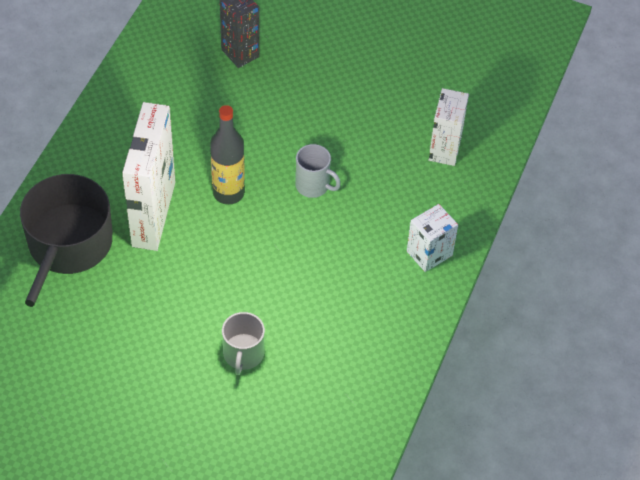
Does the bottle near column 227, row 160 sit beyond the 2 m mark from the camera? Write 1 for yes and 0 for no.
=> 1
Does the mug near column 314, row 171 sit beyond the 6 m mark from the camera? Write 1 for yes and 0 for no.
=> 0
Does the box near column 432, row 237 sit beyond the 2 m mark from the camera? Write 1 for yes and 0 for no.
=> 1
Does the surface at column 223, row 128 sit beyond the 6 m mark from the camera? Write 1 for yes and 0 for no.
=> 0
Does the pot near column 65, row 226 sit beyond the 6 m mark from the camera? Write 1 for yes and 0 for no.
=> 0
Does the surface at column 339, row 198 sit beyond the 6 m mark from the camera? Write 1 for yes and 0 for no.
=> 0
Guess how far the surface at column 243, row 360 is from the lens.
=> 3.31 m
